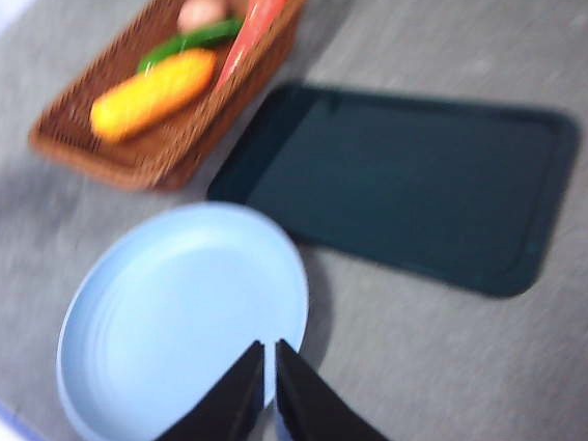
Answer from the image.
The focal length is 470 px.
How long is the flat black tray at pixel (415, 180), measured along its longest visible side? Give it in inches.
=> About 10.5 inches.
how far away is the flat black tray at pixel (415, 180) from the camera in this shot
Give it in inches.
=> About 14.0 inches.
The orange-yellow corn at pixel (152, 93) or the blue plate at pixel (182, 317), farther from camera?
=> The orange-yellow corn.
How far is the flat black tray at pixel (415, 180) away from the orange-yellow corn at pixel (152, 93)? Give it in inches.
=> About 10.2 inches.
